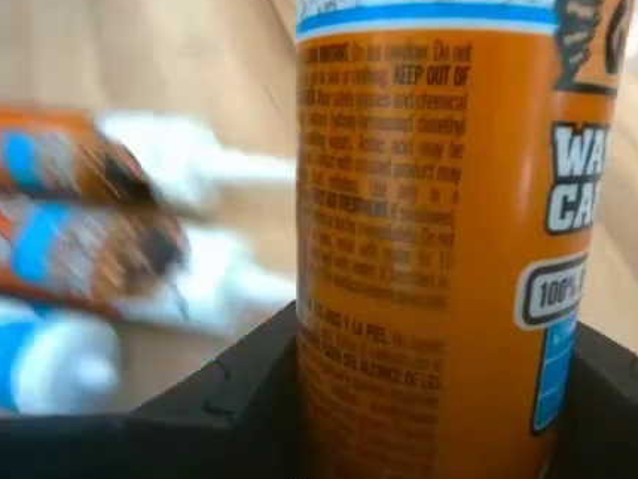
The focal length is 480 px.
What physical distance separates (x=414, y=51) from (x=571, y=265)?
3.7cm

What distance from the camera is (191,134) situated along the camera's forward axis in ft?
0.917

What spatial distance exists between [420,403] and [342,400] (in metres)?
0.012

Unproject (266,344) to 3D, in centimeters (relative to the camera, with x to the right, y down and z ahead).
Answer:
(-0.8, 1.7, 8.0)

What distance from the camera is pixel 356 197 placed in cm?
6.3

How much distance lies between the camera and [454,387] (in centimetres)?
6.3

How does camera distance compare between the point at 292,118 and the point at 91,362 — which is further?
the point at 292,118

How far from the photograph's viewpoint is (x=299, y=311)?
8.1 cm

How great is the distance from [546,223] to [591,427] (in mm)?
32

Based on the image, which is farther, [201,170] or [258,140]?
[258,140]

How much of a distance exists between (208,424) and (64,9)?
0.475 m

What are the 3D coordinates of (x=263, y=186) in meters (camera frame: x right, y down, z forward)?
(-0.034, -0.033, 0.308)

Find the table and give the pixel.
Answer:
(226, 70)

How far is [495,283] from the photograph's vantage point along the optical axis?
0.197 ft

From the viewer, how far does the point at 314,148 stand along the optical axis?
6.9 centimetres

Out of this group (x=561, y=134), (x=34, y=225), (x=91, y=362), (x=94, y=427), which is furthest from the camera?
(x=34, y=225)

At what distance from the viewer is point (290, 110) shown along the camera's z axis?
337 mm

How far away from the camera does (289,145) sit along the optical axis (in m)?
0.321
